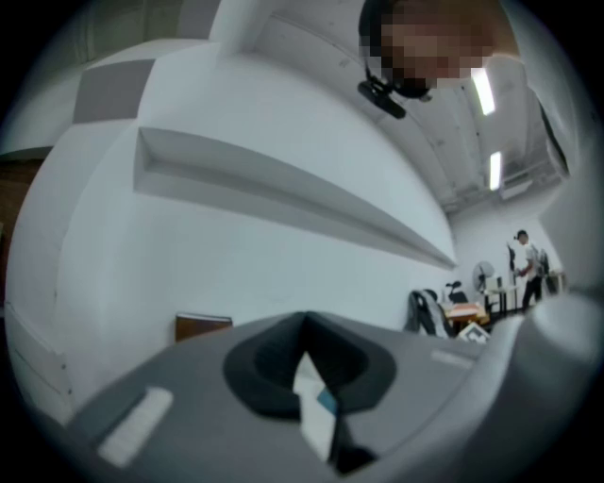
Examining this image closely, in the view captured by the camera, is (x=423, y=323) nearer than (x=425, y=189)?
Yes

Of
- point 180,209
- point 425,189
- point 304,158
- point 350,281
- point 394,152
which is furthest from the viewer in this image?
point 425,189

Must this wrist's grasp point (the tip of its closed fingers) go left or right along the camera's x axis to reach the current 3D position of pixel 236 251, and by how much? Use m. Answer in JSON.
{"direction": "left", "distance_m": 0.223}

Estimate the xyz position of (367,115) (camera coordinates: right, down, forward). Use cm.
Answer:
(78.7, -154.6, 129.8)

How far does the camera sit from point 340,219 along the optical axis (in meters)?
0.712

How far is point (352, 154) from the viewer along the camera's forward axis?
2.239ft

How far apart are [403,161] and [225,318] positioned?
2.139 m

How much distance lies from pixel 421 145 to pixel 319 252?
2.470 meters

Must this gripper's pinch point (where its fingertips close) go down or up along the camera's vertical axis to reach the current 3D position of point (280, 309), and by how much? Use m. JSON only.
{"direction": "down", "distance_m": 0.179}

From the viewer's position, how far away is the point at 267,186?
0.544 meters

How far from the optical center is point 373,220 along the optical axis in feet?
2.533

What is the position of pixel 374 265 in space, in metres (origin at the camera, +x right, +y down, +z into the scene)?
(0.412, 0.136, 0.766)

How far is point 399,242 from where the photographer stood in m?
1.016

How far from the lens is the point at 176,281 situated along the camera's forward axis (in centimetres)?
32.0

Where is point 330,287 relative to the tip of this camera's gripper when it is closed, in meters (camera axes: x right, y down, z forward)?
(0.110, 0.139, 0.470)

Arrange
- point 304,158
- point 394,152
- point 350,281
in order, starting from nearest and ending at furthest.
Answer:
point 304,158 < point 350,281 < point 394,152

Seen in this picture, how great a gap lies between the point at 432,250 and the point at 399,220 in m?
1.087

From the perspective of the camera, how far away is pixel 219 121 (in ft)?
1.113

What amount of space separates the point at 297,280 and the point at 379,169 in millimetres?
890

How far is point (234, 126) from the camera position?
36.1 cm

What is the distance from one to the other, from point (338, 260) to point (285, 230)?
0.280 meters

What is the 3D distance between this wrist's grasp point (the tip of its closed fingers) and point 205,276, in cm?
39.6

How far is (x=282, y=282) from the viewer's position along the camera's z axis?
0.485m

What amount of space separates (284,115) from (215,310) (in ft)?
2.613

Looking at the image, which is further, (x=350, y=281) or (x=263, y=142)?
(x=350, y=281)

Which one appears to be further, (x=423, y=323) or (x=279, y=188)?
(x=423, y=323)

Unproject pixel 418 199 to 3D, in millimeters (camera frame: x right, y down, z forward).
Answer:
(1213, -448, 1217)
